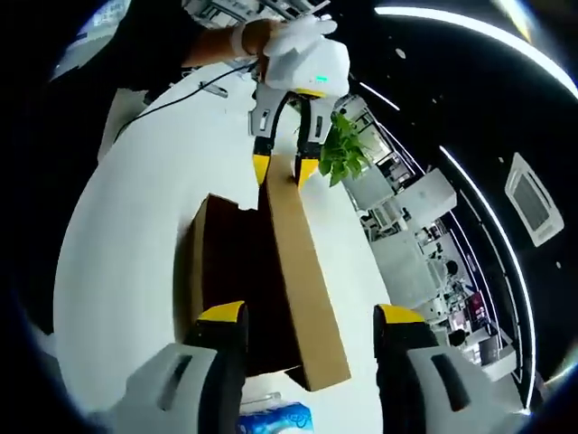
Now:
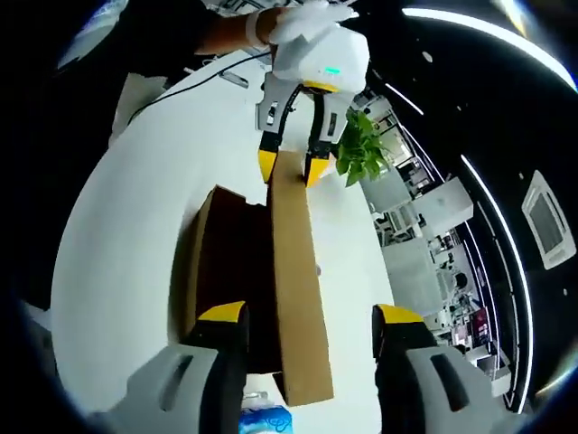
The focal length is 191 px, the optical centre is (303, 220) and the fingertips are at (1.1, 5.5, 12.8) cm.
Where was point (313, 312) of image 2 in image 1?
[324, 307]
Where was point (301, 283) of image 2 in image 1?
[309, 279]
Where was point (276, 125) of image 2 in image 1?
[268, 130]
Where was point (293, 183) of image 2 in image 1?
[286, 184]
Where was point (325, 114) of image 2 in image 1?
[312, 117]
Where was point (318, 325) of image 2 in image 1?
[329, 319]
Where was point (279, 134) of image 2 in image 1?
[271, 138]
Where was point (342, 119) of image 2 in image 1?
[327, 121]
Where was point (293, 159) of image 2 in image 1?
[282, 162]
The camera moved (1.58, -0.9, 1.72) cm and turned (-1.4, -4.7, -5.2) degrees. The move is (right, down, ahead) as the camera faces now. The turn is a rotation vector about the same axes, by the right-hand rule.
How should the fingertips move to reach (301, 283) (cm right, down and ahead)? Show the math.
In image 1: (309, 279)
Lens distortion: small
With the camera's turn undone = (309, 279) rotated by (1.4, 4.7, 5.2) degrees = (319, 275)
Shift in x = 319 - 301 = 18 px
Pixels from centre = 319 - 303 = 16 px
Depth = (focal length · move right - pixels from centre · move ahead) / shift = (191 · 1.58 - 16 · 1.72) / 18 = (301.78 - 27.52) / 18 = 274.26 / 18 = 15.2 cm
Right of the camera ≈ -0.1 cm
Down from the camera ≈ 5.2 cm
From the fingertips = (right, down, depth) - fingertips = (-0.1, 5.2, 15.2) - (1.1, 5.5, 12.8) = (-1.2, -0.3, 2.4) cm
Between the fingers? no
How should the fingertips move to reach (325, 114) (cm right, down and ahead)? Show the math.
In image 1: (312, 117)
Lens distortion: significant, but it mostly cancels in the depth
With the camera's turn undone = (312, 117) rotated by (1.4, 4.7, 5.2) degrees = (338, 112)
Shift in x = 338 - 325 = 13 px
Pixels from centre = 338 - 303 = 35 px
Depth = (focal length · move right - pixels from centre · move ahead) / shift = (191 · 1.58 - 35 · 1.72) / 13 = (301.78 - 60.2) / 13 = 241.58 / 13 = 18.6 cm
Right of the camera ≈ 2.5 cm
Down from the camera ≈ -11.8 cm
From the fingertips = (right, down, depth) - fingertips = (2.5, -11.8, 18.6) - (1.1, 5.5, 12.8) = (1.4, -17.3, 5.8) cm
Between the fingers? no
